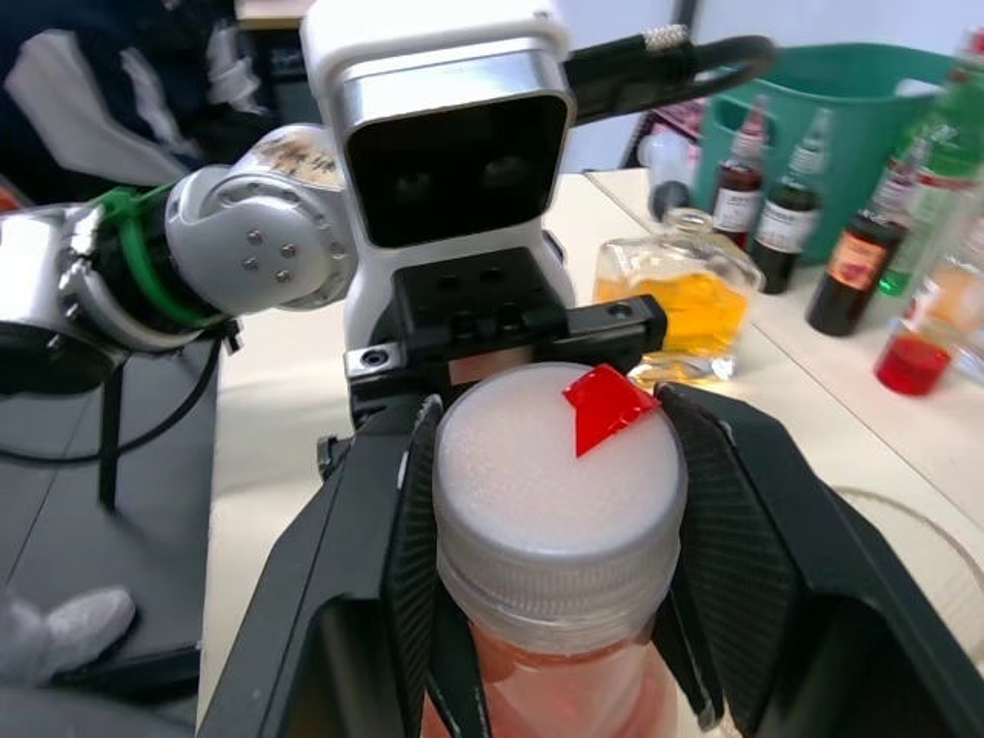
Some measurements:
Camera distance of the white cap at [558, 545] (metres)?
0.075 m
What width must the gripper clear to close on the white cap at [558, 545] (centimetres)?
3.3 cm
